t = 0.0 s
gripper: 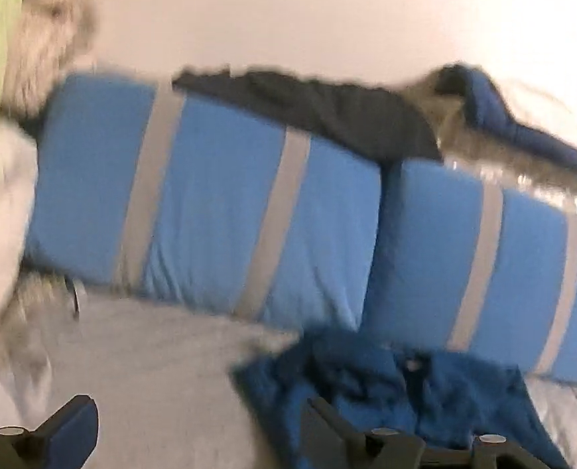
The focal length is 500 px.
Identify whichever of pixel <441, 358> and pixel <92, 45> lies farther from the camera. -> Pixel <92, 45>.
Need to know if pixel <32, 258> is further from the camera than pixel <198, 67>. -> No.
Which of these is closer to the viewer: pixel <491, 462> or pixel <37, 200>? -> Pixel <491, 462>.
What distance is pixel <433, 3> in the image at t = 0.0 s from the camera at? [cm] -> 88.4 cm.
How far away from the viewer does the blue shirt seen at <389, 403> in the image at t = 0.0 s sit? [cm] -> 57.1 cm.
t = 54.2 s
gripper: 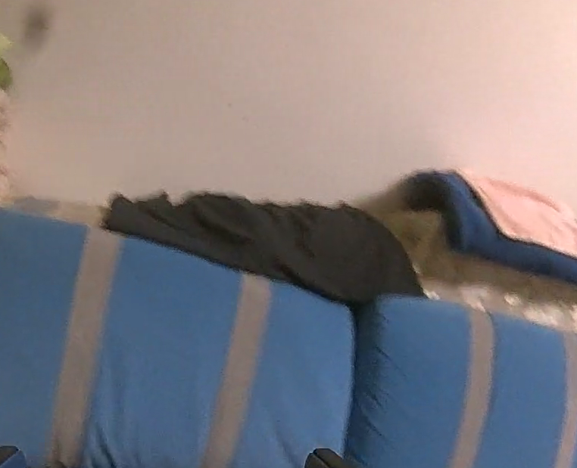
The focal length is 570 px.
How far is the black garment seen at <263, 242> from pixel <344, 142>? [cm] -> 31.3 cm.
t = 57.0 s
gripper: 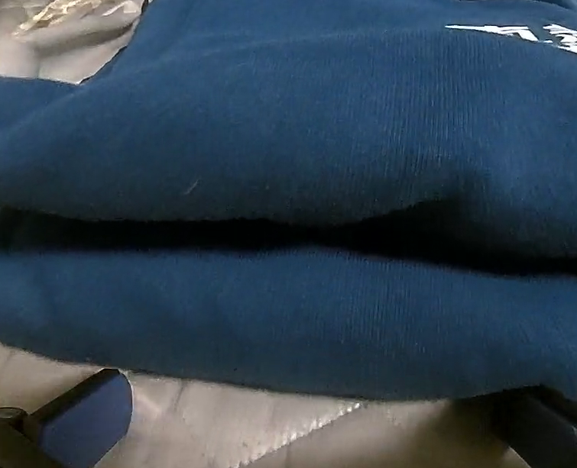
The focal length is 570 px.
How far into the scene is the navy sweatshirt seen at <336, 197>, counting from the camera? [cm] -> 10.1 cm.
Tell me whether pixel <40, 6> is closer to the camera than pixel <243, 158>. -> No.
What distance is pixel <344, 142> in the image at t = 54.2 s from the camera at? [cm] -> 95.0 cm.
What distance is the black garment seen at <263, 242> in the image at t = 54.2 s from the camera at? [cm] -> 72.0 cm.
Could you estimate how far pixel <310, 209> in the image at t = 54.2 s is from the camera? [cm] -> 83.4 cm.
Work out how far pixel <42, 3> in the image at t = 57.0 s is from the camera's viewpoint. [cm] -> 36.1 cm.
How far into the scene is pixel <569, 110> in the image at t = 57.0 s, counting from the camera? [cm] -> 9.3 cm.
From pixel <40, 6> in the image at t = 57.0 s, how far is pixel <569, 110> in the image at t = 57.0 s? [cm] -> 37.7 cm.
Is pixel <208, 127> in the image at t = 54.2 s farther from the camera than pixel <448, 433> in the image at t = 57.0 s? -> Yes.
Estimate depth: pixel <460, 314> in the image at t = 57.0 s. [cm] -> 11.1 cm.
